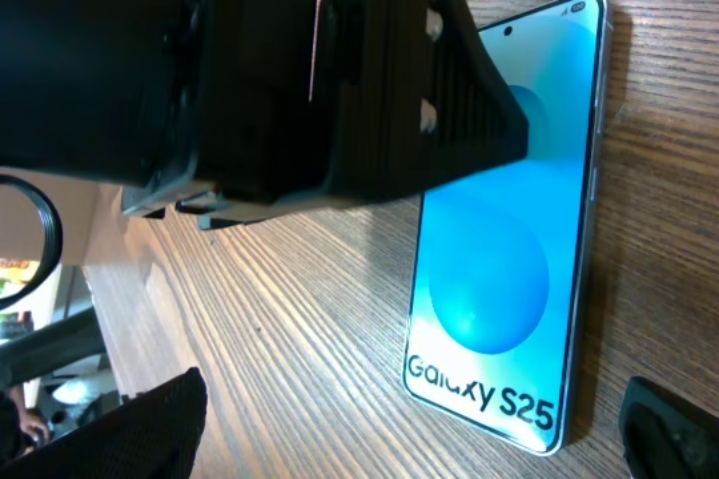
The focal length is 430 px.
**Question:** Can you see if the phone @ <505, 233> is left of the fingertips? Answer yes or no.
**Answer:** No

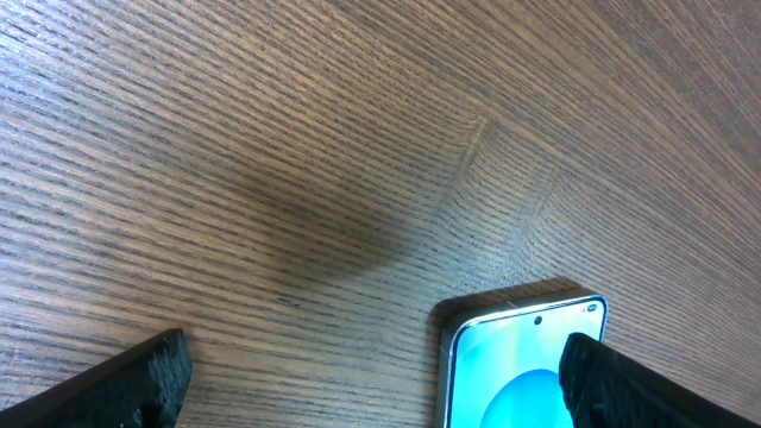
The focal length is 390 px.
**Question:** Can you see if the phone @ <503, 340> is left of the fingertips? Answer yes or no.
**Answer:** No

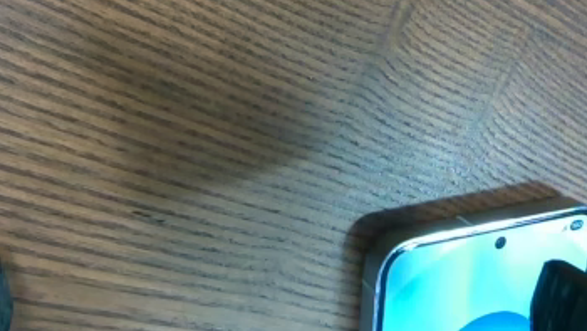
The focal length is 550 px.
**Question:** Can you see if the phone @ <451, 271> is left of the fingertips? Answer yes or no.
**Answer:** No

